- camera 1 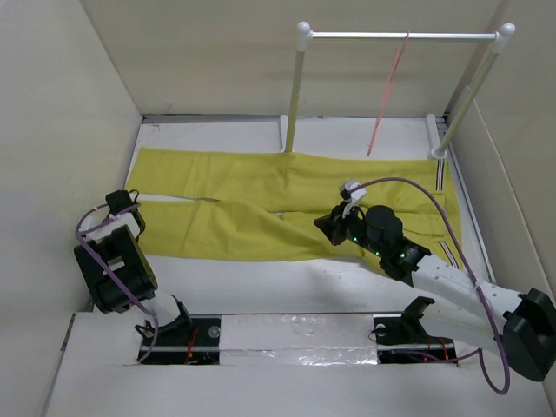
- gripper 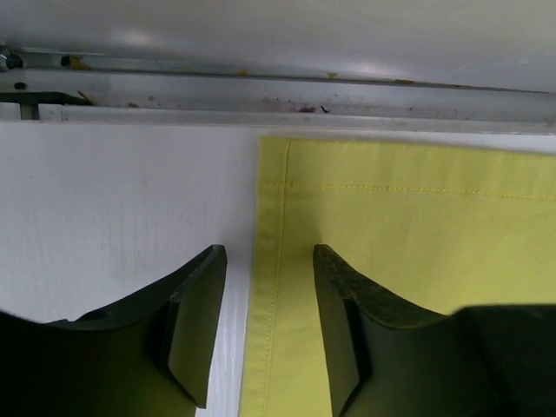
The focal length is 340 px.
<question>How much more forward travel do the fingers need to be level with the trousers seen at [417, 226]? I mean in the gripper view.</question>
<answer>13 millimeters</answer>
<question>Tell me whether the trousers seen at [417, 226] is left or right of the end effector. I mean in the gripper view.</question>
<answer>right</answer>
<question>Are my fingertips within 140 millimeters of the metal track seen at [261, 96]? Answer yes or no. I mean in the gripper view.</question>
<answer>yes</answer>
